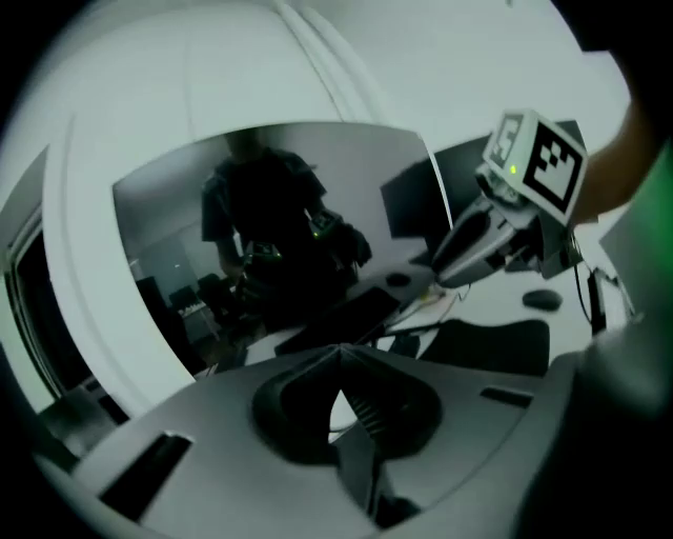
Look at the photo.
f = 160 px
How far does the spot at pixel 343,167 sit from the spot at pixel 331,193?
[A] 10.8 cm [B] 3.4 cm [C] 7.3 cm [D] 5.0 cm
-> [D]
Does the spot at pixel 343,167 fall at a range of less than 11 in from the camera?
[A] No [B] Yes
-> [B]
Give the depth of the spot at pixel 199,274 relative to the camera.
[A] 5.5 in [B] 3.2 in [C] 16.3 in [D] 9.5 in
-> [A]
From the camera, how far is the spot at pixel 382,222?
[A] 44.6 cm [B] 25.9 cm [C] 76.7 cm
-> [B]
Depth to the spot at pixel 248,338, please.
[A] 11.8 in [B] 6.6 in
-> [B]
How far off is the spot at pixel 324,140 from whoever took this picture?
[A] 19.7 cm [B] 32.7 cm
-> [A]
